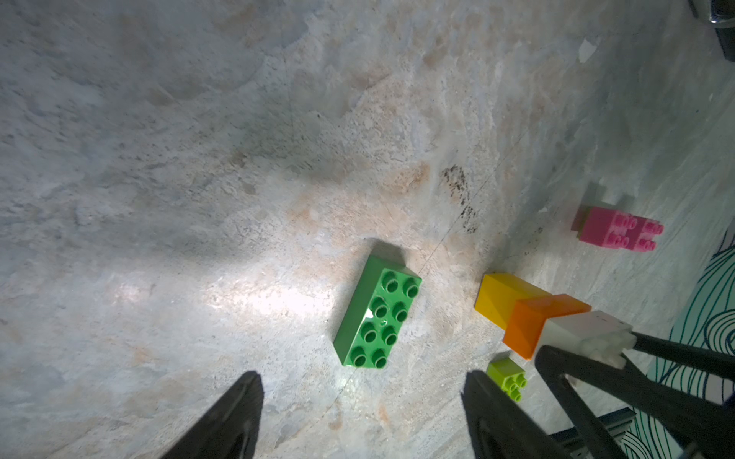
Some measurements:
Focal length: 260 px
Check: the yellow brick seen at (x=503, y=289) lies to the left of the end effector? No.
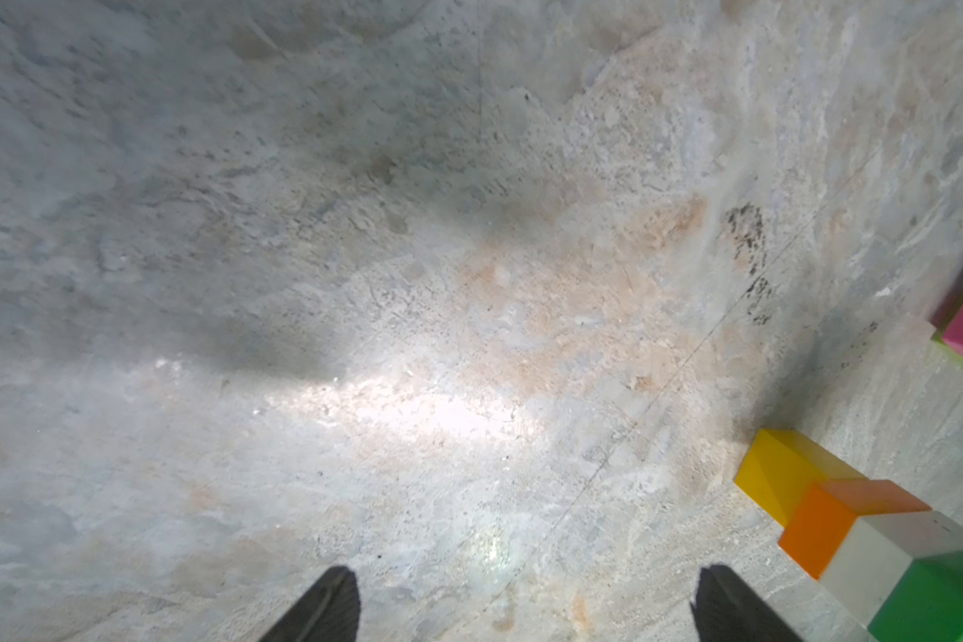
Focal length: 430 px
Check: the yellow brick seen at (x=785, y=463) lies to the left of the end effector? No.
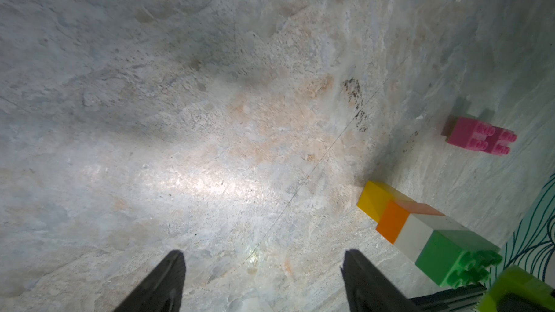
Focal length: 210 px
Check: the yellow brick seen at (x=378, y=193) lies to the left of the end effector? No.
